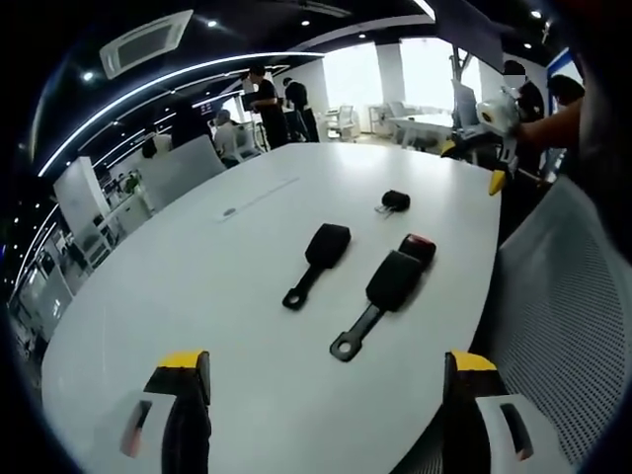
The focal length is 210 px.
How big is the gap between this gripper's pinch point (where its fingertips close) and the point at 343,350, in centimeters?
10.9

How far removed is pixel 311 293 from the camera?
0.28 m

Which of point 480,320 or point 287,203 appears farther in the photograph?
point 287,203

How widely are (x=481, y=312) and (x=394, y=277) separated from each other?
131 millimetres

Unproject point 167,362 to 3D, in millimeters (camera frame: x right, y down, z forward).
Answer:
(-76, 53, 68)

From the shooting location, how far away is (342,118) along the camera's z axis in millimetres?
3529

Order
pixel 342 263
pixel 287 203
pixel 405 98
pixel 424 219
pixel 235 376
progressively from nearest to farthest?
pixel 235 376 < pixel 342 263 < pixel 424 219 < pixel 287 203 < pixel 405 98

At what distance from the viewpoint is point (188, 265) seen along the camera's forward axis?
36.9 centimetres

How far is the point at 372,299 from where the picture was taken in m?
0.24

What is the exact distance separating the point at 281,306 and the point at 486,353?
0.27m

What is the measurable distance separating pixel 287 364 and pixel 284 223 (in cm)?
28.2

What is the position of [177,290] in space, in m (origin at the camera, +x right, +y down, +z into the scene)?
(-0.280, 0.074, 0.318)

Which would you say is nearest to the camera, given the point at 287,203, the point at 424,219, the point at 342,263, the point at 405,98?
the point at 342,263

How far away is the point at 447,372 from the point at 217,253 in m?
0.41

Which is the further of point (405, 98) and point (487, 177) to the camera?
point (405, 98)

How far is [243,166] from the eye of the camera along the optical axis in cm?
85.2

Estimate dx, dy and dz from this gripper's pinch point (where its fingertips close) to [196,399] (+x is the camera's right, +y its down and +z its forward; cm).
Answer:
(-5.3, -0.2, -6.2)

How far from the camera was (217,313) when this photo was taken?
272 mm

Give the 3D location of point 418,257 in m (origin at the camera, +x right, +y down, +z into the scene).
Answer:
(0.129, 0.008, 0.271)

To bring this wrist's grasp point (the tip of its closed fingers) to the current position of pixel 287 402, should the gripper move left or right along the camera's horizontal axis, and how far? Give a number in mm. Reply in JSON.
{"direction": "left", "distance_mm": 42}

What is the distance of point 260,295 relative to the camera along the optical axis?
288 millimetres

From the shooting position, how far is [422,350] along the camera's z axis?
0.19 metres

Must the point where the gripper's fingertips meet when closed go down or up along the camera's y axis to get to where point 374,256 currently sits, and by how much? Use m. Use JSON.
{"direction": "up", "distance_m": 0.051}

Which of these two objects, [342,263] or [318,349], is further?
[342,263]

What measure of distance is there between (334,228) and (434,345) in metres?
0.22

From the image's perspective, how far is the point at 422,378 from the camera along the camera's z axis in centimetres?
17.0

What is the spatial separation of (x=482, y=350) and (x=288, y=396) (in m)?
0.23
